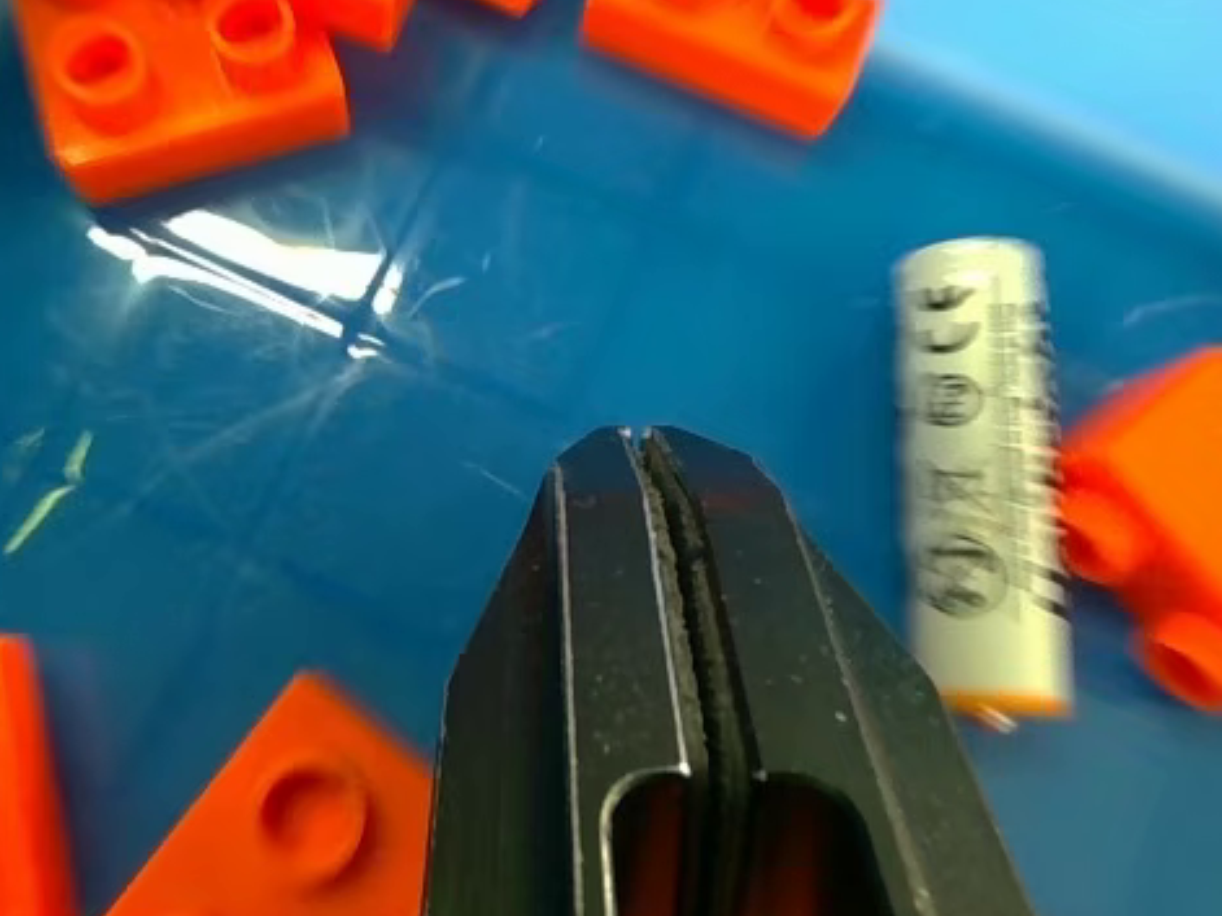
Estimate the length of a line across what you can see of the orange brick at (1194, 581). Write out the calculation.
True size ~ 3.7 cm
Endpoints: (1194, 354), (1194, 704)
Apparent size = 704 - 354 = 350 px
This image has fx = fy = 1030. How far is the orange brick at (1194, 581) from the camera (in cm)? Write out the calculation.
Depth = focal length * true size / apparent size = 1030 * 3.7 / 350 = 10.9 cm
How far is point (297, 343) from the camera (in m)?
0.120
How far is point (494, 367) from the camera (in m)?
0.121
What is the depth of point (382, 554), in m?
0.113
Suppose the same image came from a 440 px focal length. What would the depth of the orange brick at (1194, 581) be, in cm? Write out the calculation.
Depth = focal length * true size / apparent size = 440 * 3.7 / 350 = 4.7 cm
